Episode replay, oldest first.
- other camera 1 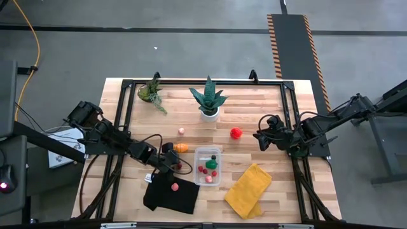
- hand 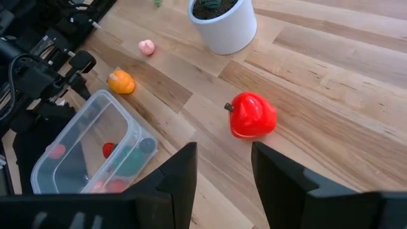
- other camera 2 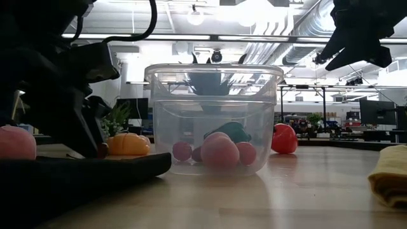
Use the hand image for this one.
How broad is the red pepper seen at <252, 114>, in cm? 5.7
